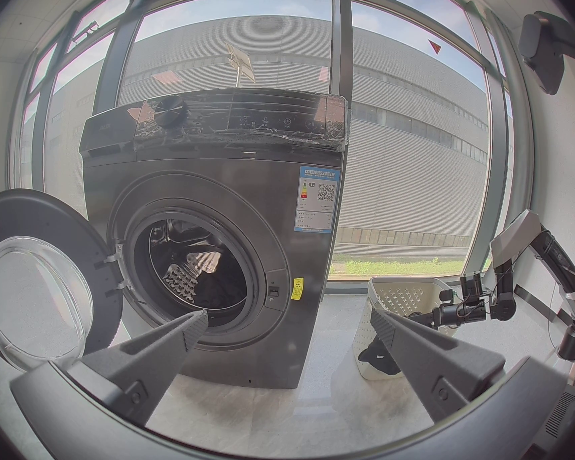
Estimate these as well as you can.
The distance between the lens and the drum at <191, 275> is 49 cm.
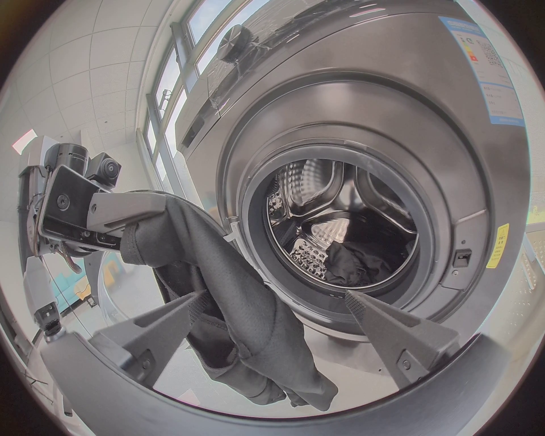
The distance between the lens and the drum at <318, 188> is 47 cm.
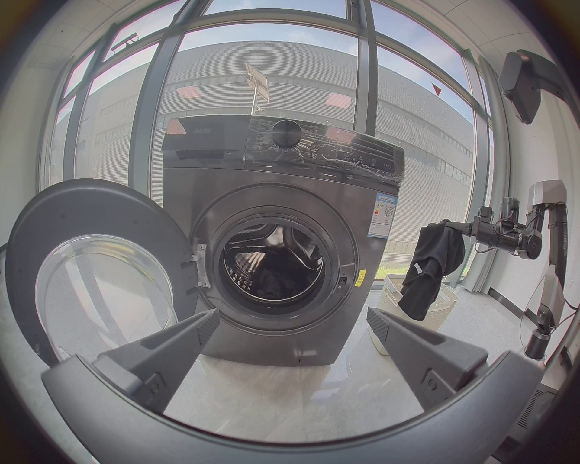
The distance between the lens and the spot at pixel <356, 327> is 78 cm.
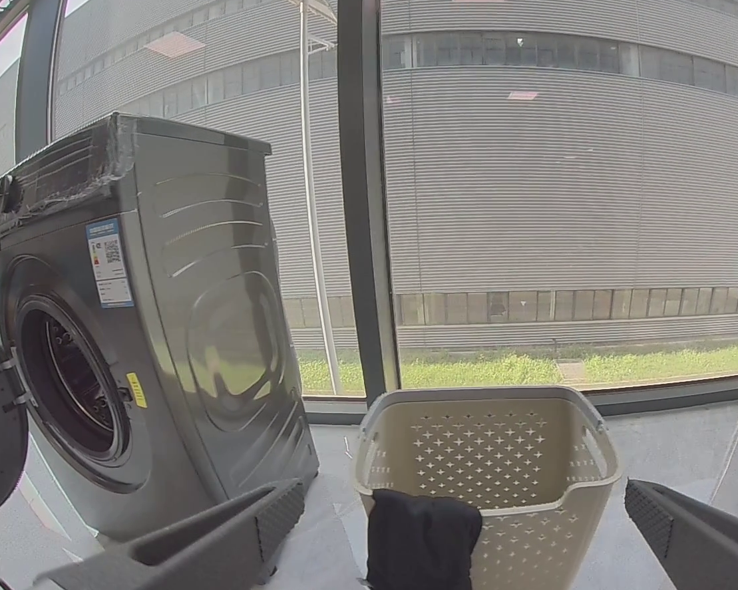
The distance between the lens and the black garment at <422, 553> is 36 cm.
